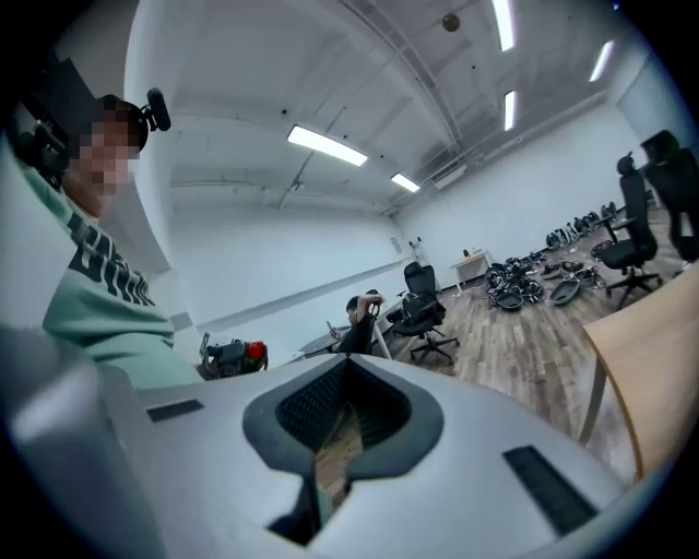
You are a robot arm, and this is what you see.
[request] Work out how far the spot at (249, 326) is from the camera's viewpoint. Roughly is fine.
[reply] ~6 feet
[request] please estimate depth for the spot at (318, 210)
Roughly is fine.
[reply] ~11 feet
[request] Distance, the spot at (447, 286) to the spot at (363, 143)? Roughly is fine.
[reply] ~14 feet
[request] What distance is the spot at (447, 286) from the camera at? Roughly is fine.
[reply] ~15 feet
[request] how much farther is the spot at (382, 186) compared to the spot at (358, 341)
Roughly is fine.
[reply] ~9 feet
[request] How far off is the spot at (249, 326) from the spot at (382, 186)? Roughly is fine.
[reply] ~14 feet
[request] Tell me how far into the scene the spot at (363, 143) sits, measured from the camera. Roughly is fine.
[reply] ~8 feet
